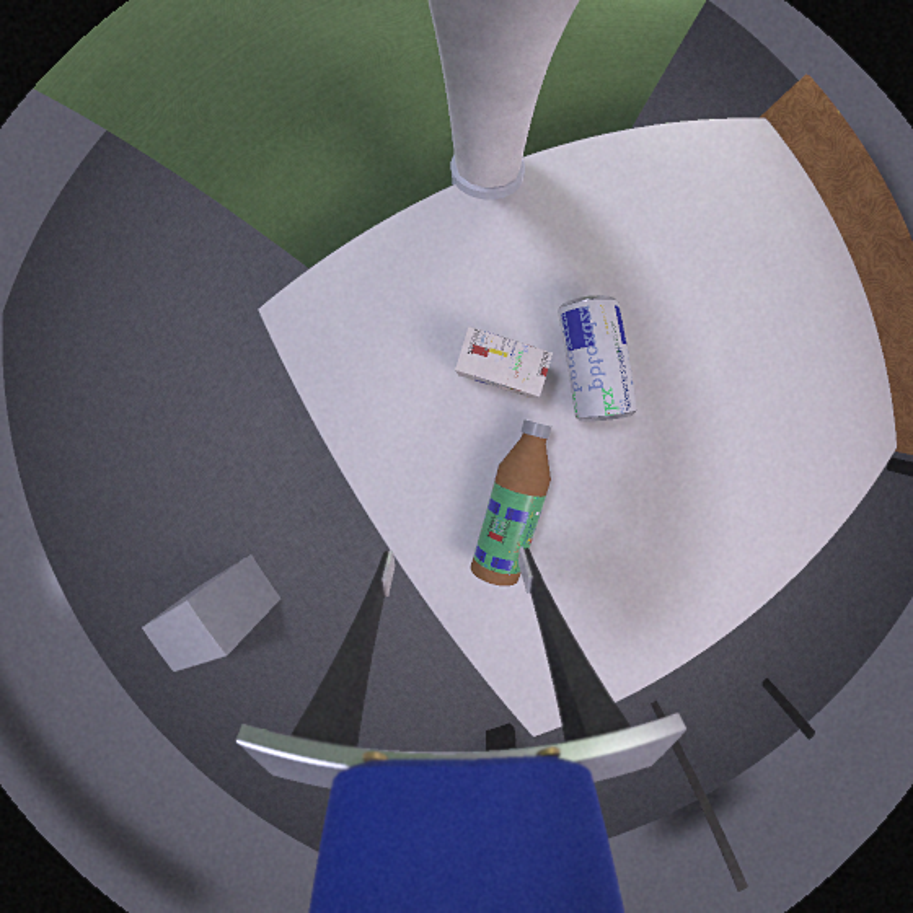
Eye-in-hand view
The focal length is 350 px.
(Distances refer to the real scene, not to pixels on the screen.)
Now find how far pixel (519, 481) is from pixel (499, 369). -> Roughly 10.8cm
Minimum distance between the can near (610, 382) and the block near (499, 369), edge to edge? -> Roughly 2.2cm
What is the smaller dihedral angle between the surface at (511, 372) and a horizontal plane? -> Roughly 0°
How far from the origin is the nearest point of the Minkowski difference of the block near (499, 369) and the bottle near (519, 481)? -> Roughly 2.4cm
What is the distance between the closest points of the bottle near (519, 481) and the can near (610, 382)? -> Roughly 2.7cm
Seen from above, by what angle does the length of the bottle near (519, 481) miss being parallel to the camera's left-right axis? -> Roughly 76°
